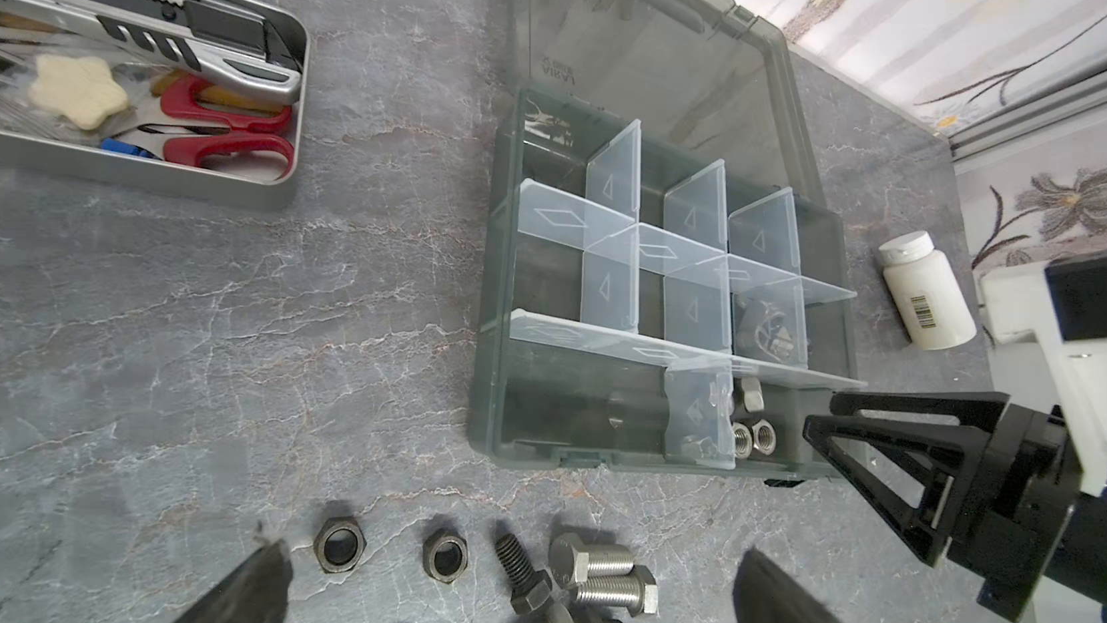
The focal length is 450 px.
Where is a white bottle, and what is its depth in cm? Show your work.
Location: (926, 292)
Edges: (902, 235), (949, 348)
Apparent span = sqrt((949 - 902)^2 + (348 - 235)^2) = 122 px
Physical span ≈ 11.3 cm
Depth = focal length * physical span / apparent span = 450 * 11.3 / 122 = 41.7 cm
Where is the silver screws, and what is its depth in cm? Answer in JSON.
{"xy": [596, 566], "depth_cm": 25.2}
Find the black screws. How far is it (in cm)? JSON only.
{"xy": [521, 569], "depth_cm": 23.5}
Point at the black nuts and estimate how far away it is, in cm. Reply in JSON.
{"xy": [341, 546], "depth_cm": 21.2}
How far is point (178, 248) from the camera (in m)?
0.21
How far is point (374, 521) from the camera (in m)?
0.22
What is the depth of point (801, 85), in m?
0.47
